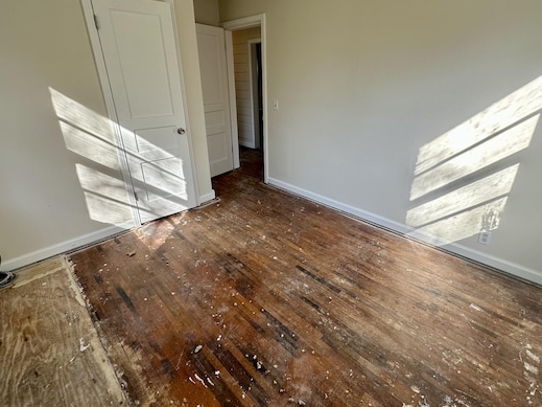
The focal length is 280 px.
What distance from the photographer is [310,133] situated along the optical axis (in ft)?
10.4

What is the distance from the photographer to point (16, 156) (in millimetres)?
2100

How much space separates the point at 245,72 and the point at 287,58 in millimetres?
2372

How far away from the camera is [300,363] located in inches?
61.8

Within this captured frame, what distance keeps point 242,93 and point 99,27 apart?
3.43 meters

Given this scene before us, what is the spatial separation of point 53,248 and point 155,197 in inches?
36.7

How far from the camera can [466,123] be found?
2055 millimetres

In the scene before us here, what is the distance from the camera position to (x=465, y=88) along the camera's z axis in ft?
6.49

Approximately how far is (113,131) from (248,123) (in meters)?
3.36

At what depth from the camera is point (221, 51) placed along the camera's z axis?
3678 mm

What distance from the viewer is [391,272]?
2.24 meters

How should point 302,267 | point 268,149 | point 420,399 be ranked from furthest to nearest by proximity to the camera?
point 268,149, point 302,267, point 420,399

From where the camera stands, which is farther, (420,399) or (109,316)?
(109,316)

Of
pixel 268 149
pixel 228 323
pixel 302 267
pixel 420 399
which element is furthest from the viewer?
pixel 268 149

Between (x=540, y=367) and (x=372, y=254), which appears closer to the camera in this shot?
(x=540, y=367)

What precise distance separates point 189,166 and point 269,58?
5.32 feet

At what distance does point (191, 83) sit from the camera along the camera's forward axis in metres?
2.84

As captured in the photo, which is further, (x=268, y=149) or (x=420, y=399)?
(x=268, y=149)

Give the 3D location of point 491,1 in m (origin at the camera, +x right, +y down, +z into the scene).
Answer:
(1.49, -1.36, 1.71)

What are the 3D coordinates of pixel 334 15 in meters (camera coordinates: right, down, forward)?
(0.62, -1.82, 2.52)

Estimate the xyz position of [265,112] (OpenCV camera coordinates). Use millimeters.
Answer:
(-62, -1222, 3606)

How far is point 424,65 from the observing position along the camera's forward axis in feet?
6.95

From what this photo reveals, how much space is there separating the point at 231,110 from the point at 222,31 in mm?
1029
